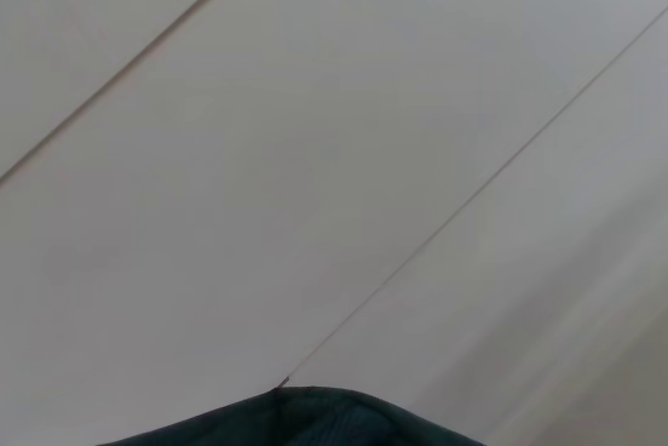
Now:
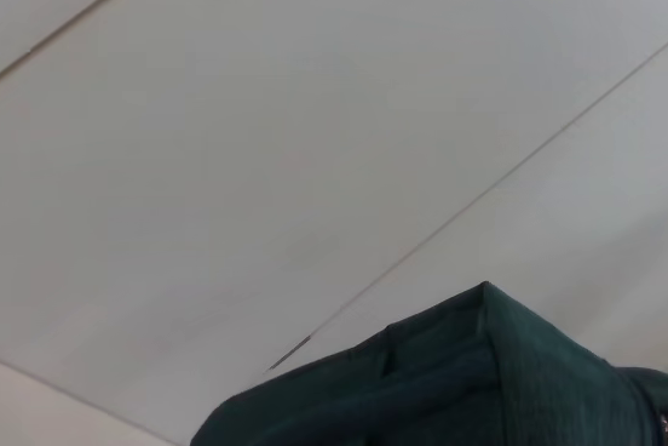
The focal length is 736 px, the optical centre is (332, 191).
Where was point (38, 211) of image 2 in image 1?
[8, 326]
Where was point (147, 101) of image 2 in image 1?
[104, 213]
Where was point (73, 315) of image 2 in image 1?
[53, 406]
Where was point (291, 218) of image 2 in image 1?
[257, 283]
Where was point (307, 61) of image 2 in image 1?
[258, 149]
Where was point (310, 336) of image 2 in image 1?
[288, 377]
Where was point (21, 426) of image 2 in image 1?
out of view
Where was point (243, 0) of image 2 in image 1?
[190, 111]
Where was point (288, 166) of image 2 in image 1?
[250, 240]
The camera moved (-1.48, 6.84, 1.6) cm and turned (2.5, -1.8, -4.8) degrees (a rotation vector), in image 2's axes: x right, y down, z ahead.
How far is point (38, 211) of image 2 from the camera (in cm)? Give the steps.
In image 1: (8, 326)
Lens distortion: small
With the camera's turn undone = (8, 326) rotated by (-2.5, 1.8, 4.8) degrees = (21, 331)
Disparity in y = 331 − 211 = 120 px
Pixels from centre = 331 − 191 = 140 px
Depth = (focal length × move down − pixels from centre × move ahead) ÷ disparity = (736 × 6.84 − 140 × 1.6) ÷ 120 = (5034.24 − 224) ÷ 120 = 4810.24 ÷ 120 = 40.1 cm
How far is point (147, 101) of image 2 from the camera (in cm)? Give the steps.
In image 1: (104, 213)
Lens distortion: small
With the camera's turn undone = (104, 213) rotated by (-2.5, 1.8, 4.8) degrees = (126, 227)
Disparity in y = 227 − 101 = 126 px
Pixels from centre = 227 − 191 = 36 px
Depth = (focal length × move down − pixels from centre × move ahead) ÷ disparity = (736 × 6.84 − 36 × 1.6) ÷ 126 = (5034.24 − 57.6) ÷ 126 = 4976.64 ÷ 126 = 39.5 cm
